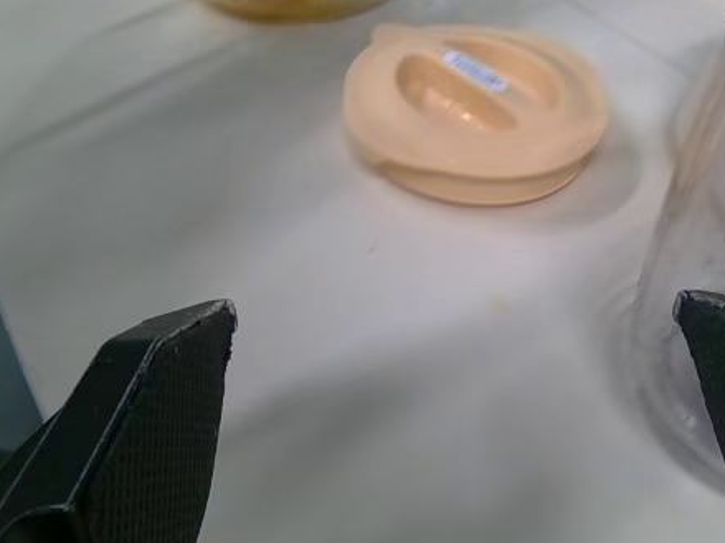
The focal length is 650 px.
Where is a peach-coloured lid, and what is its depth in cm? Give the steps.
Position in the image: (474, 114)
Edges: (344, 115), (608, 115)
Size in the image = 608 - 344 = 264 px
Actual size: about 13.0 cm
Distance from the camera = focal length * actual size / size in the image = 650 * 13.0 / 264 = 32.0 cm
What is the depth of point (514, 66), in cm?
34.7
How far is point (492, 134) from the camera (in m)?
0.310
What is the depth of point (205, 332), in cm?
9.1
